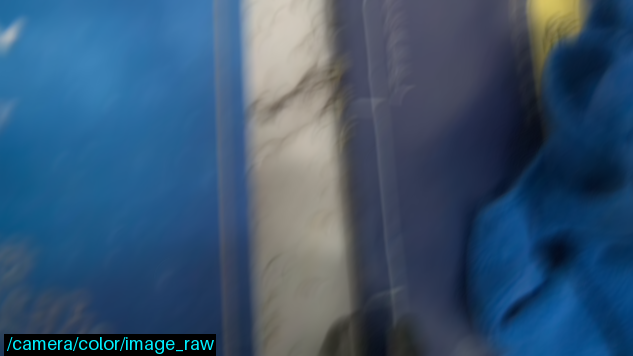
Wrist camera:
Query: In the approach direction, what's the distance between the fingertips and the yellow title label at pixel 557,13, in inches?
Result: Approx. 3 in.
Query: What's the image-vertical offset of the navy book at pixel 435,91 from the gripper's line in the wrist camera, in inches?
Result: Up: 2 in.
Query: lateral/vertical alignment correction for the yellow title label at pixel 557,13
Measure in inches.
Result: Right: 3 in / up: 2 in.
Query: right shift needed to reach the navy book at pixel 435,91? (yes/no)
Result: Yes.
